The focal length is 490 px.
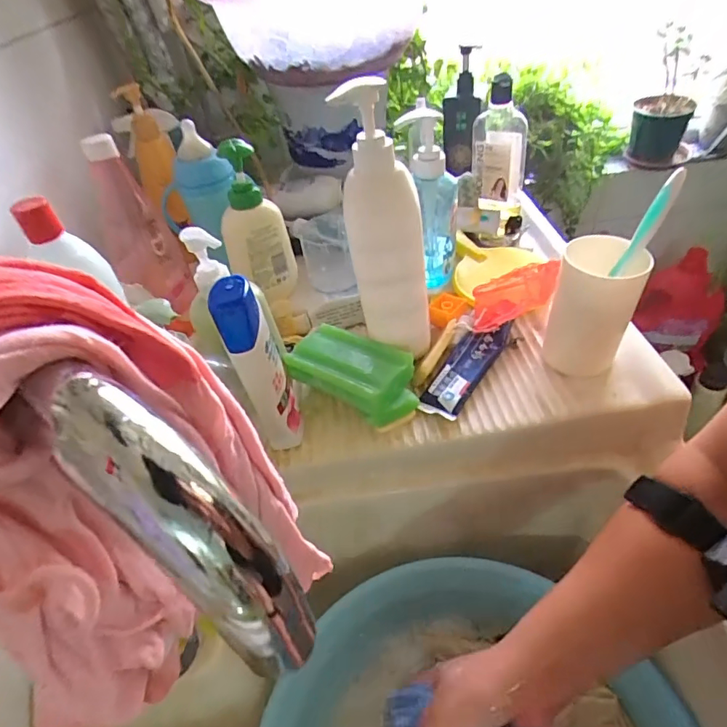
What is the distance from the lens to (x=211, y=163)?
1.770 ft

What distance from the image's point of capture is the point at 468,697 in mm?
330

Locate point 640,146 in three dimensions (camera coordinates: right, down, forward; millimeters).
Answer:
(711, -556, 1244)

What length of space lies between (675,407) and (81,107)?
764mm

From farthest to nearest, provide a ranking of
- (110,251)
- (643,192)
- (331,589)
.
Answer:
(643,192) > (110,251) > (331,589)

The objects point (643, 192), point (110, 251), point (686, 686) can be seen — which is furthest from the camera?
point (643, 192)

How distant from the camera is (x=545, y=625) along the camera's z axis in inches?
13.22

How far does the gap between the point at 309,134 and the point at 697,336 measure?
4.480 feet

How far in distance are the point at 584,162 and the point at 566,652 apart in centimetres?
112.5

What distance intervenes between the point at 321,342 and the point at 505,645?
12.03 inches

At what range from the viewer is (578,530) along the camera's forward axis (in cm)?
51.7

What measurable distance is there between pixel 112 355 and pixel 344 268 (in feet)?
1.61

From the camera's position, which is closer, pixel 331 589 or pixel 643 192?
pixel 331 589

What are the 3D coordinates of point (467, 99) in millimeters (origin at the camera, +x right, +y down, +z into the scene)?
(158, -401, 737)

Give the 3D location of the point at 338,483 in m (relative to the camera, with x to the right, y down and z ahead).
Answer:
(-0.024, 0.112, 0.455)

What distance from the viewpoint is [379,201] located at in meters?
0.42

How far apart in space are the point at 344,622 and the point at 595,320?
362 millimetres

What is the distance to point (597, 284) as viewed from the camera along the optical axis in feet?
1.29

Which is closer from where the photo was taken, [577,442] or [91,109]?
[577,442]

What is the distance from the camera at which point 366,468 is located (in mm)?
451

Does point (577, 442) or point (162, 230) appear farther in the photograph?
point (162, 230)

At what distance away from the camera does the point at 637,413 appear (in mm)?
435

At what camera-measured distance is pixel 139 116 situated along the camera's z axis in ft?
1.98
